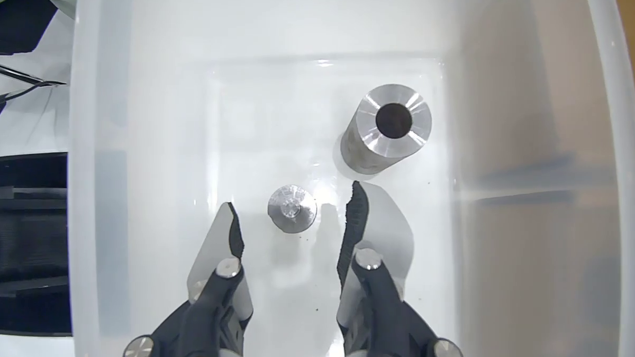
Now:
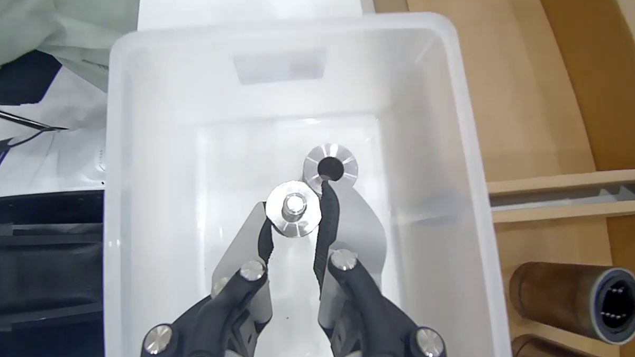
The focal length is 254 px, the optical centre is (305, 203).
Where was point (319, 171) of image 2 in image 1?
[378, 123]
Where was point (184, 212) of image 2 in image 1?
[192, 175]
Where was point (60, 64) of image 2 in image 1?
[55, 7]
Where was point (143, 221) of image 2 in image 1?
[136, 182]
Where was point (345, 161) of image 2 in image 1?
[415, 110]
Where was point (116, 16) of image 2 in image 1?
out of view
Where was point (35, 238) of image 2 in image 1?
[34, 202]
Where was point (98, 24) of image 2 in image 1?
out of view
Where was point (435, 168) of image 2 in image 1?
[545, 125]
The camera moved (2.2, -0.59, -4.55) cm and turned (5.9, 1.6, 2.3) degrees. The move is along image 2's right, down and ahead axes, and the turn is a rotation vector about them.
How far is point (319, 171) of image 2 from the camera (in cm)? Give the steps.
In image 1: (378, 123)
Lens distortion: small
With the camera's turn undone = (378, 123) rotated by (-5.9, -1.6, -2.3) degrees = (366, 149)
Disparity in x = 366 - 319 = 47 px
Pixels from centre = 366 - 305 = 61 px
Depth = (focal length · move right - pixels from centre · move ahead) / disparity = (254 · 2.2 - 61 · (-4.55)) / 47 = (558.8 - (-277.55)) / 47 = 836.35 / 47 = 17.8 cm
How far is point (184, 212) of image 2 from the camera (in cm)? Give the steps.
In image 1: (192, 175)
Lens distortion: small
With the camera's turn undone = (192, 175) rotated by (-5.9, -1.6, -2.3) degrees = (183, 206)
Disparity in y = 206 - 212 = -6 px, too small to triangulate
Depth ≈ 21.7 cm
